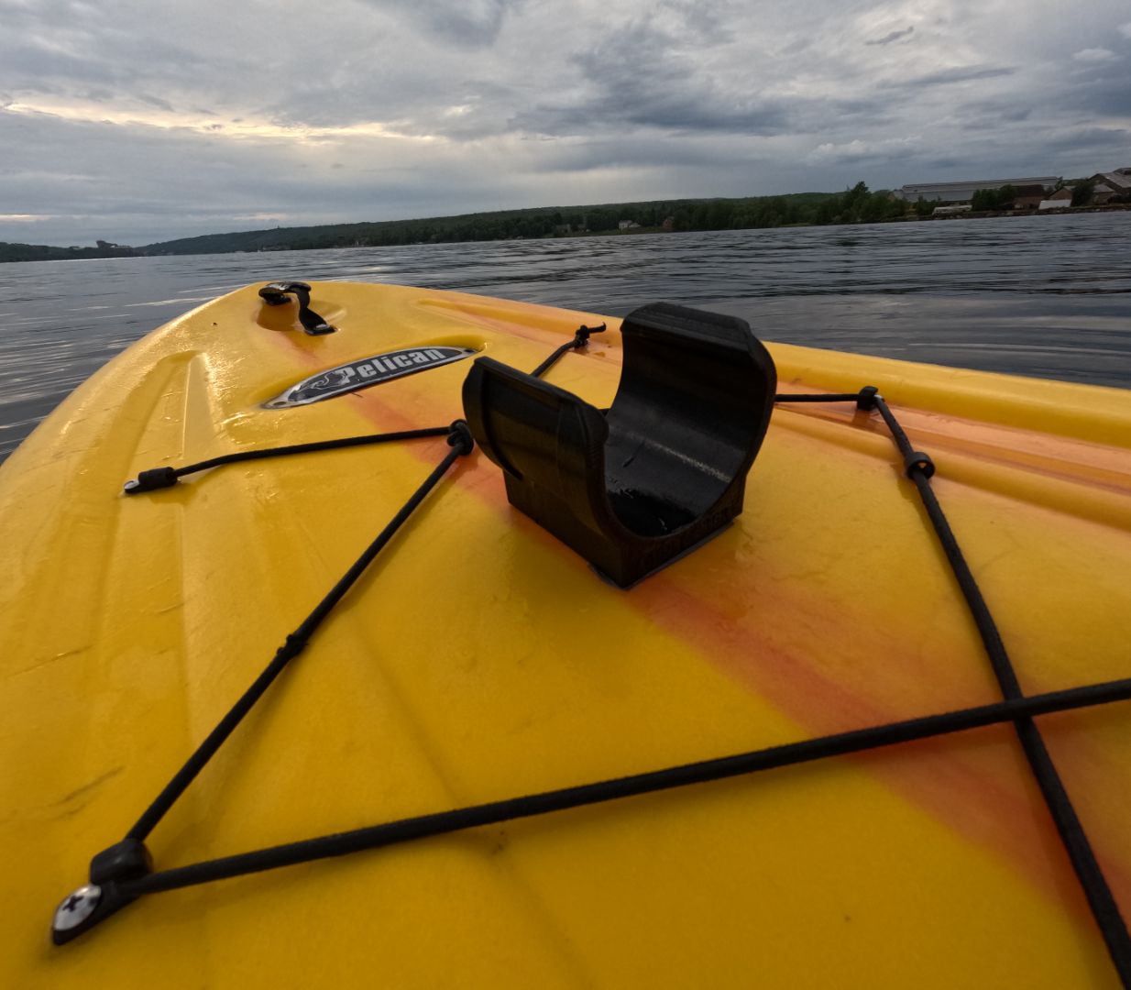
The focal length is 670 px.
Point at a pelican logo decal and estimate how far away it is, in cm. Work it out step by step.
Pixel: (366, 373)
Edges: (264, 403), (474, 351)
Size in pixels = √((474 − 264)² + (403 − 351)²) = 216 px
True size ≈ 12.3 cm
Distance from the camera = focal length × true size ÷ size in pixels = 670 × 12.3 ÷ 216 = 38.2 cm
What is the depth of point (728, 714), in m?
0.16
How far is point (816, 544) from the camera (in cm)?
20.0
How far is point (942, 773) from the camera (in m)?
0.14
